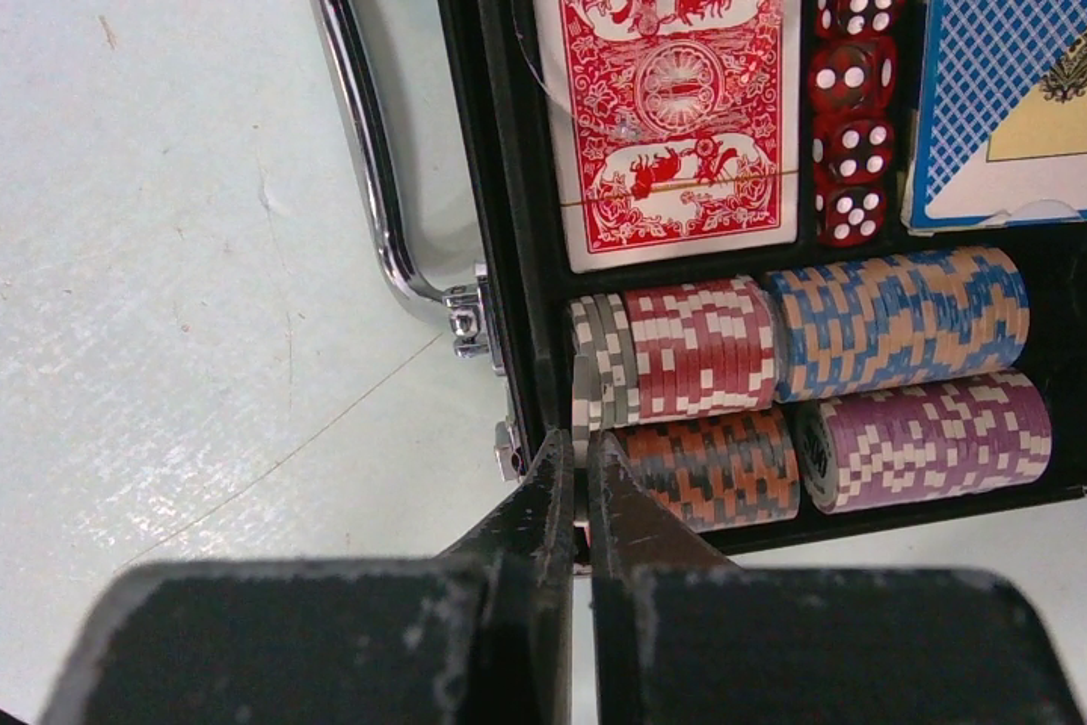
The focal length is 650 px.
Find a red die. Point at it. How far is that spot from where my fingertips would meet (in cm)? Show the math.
Where the fingertips would meet: pixel (580, 441), depth ≈ 14.9 cm
Red die: pixel (852, 68), depth ≈ 16.2 cm
Forward = object depth − fingertip depth = 16.2 − 14.9 = 1.3 cm
Right of the fingertips ≈ 6.8 cm
Down from the fingertips ≈ -9.2 cm
Distance = √(forward² + right² + down²) = √(1.3² + 6.8² + (-9.2)²) = 11.5 cm
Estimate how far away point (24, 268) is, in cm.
19.4
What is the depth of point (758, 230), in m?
0.182
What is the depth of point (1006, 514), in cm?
27.3
